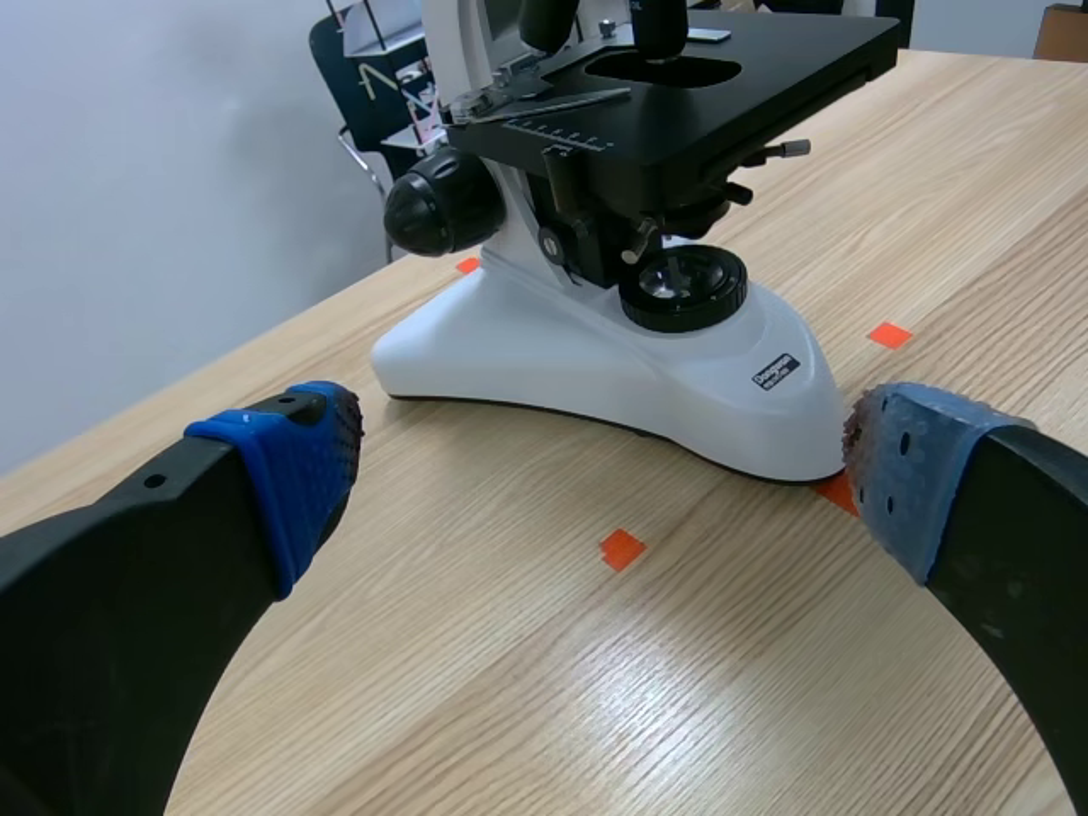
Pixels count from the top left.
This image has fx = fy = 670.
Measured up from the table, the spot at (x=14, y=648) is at 23.5 cm.
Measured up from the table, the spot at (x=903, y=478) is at 19.4 cm.
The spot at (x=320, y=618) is 0.0 cm above the table.
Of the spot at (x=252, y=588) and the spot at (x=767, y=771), the spot at (x=252, y=588) is higher.
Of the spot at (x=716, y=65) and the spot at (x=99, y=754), the spot at (x=716, y=65) is lower.
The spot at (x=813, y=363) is 5.4 cm above the table.
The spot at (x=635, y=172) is 18.2 cm above the table.
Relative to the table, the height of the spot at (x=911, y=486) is 19.5 cm.
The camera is 27.8 cm above the table.
